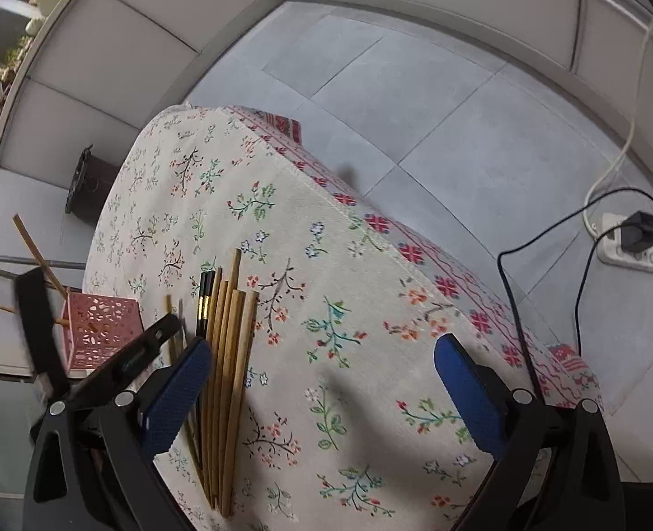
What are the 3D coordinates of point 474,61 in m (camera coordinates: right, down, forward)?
(0.305, -0.416, 0.395)

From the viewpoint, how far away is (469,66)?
401 millimetres

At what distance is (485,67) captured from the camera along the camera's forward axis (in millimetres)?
383

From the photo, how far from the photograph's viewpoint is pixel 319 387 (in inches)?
6.52

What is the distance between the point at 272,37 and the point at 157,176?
32.46 inches

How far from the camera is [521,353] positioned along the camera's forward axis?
0.417 feet

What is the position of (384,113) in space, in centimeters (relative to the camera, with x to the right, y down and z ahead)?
(11.4, -29.6, 47.8)

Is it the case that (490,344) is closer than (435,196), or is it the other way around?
(490,344)

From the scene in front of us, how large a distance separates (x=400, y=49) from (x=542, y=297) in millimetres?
587

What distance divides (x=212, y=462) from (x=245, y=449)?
52 mm

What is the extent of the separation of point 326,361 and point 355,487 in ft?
0.30

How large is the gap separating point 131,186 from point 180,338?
29.1cm

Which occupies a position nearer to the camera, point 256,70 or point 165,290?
point 165,290

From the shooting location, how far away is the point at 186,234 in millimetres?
259

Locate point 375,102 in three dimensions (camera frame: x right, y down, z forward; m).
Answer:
(0.101, -0.330, 0.490)

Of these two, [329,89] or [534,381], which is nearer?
[534,381]

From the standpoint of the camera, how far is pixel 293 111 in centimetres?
59.3

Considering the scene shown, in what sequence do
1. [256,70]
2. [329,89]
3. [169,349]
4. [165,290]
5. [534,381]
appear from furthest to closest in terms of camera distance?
[256,70] → [329,89] → [165,290] → [169,349] → [534,381]

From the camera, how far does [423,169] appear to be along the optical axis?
1.402ft

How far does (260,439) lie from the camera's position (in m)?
0.18

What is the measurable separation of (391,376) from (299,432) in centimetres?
7.9

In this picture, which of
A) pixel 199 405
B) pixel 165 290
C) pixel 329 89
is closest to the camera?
pixel 199 405

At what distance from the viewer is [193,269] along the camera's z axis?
244 mm
